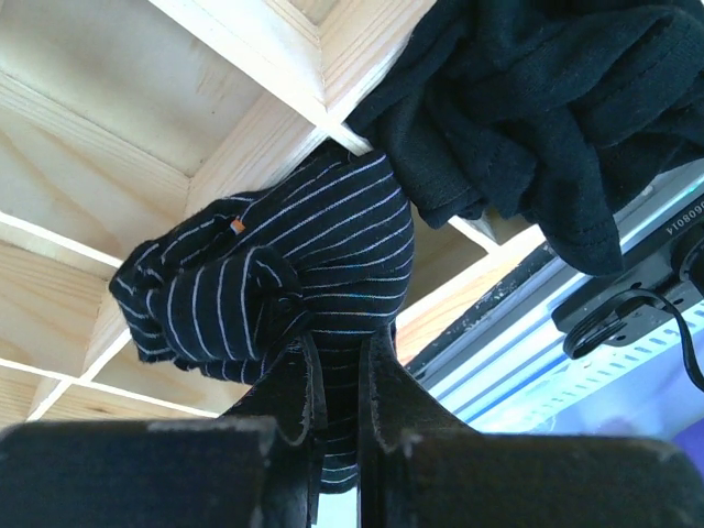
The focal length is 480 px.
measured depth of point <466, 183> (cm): 12.0
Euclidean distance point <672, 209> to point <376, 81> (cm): 19.8
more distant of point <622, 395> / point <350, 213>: point <622, 395>
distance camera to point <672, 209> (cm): 23.5
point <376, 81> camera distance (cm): 10.9
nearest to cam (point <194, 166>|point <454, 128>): point <454, 128>
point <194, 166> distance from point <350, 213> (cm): 9.1
